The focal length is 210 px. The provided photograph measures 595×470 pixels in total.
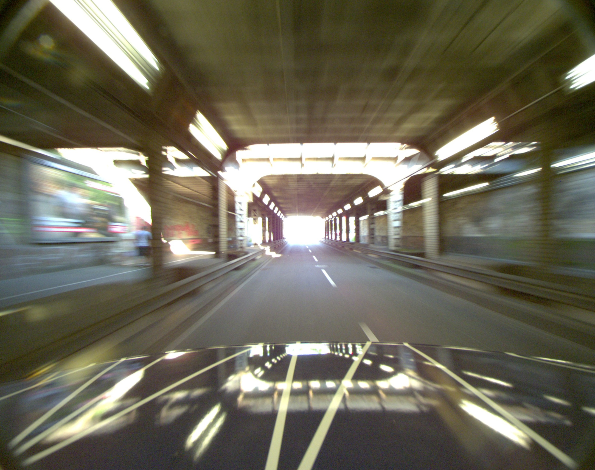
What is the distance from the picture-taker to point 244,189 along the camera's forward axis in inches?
416

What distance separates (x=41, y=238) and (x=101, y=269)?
227 centimetres

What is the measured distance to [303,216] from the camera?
3799cm

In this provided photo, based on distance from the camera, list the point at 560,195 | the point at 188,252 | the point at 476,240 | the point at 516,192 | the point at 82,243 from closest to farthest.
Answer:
the point at 560,195 < the point at 82,243 < the point at 516,192 < the point at 476,240 < the point at 188,252

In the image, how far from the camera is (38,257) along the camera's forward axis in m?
7.10

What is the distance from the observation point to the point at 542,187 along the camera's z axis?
3986 millimetres

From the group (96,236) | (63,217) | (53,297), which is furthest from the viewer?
(96,236)

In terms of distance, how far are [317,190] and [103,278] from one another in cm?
1228

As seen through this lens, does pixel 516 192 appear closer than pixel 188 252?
Yes

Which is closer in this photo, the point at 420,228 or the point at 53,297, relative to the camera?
the point at 53,297

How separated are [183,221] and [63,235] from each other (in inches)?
335

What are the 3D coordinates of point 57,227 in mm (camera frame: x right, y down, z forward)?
(-8837, -357, 7647)

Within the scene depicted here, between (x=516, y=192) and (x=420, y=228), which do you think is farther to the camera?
(x=420, y=228)

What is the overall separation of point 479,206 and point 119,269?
19.4 metres

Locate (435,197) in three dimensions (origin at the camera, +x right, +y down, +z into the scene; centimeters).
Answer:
(469, -137, 714)

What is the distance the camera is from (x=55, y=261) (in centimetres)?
761

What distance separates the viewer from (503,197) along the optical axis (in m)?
11.2

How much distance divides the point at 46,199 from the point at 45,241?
1490 mm

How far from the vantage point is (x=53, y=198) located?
753cm

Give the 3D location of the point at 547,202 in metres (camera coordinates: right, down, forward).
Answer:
(4.69, -0.65, 3.93)

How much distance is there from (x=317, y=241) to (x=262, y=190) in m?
24.5

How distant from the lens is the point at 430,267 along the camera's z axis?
6816 millimetres

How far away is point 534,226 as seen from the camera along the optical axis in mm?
4169
